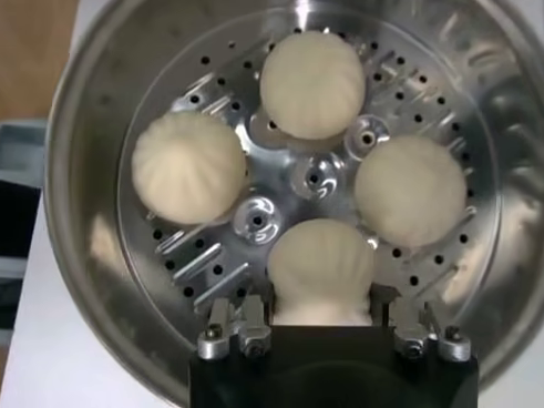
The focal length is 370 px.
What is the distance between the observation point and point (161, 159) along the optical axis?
0.236 m

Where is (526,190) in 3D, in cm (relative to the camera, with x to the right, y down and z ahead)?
(16.1, -0.9, 21.8)

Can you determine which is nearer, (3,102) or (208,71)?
(208,71)

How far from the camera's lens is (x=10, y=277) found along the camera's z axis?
918mm

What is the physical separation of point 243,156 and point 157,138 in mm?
56

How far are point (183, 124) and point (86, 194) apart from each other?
7.1cm

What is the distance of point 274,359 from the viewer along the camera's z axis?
0.142 m

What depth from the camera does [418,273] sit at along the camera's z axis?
26.0cm

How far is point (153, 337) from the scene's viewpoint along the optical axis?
224 mm

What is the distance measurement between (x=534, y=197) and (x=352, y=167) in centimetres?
12.0

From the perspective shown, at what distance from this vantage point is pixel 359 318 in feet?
0.717

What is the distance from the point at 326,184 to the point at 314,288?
0.270 ft

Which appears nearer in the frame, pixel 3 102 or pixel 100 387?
pixel 100 387

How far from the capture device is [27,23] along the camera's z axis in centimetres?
136.5

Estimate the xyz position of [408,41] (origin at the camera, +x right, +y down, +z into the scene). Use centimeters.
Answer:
(10.7, -12.7, 27.9)

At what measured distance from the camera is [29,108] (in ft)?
4.268

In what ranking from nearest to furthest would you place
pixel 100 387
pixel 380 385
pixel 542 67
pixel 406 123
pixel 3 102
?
pixel 380 385
pixel 542 67
pixel 406 123
pixel 100 387
pixel 3 102

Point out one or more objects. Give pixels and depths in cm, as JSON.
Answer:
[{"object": "held baozi", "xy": [320, 269], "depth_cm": 23.0}, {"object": "perforated tray", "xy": [311, 183], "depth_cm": 27.3}]
